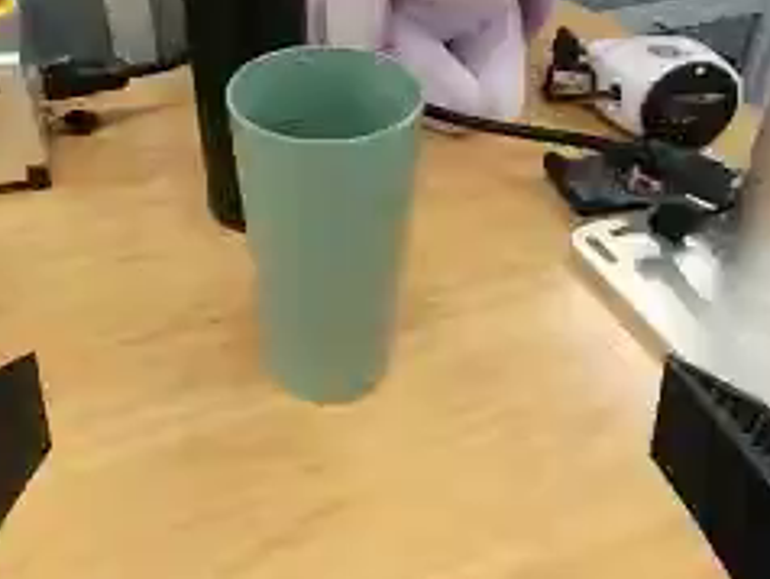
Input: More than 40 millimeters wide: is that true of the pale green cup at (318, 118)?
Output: yes
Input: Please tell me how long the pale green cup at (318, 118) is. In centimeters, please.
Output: Roughly 17.8 centimeters at its longest.
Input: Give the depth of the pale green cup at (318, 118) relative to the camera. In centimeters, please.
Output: It's about 38.6 centimeters away.
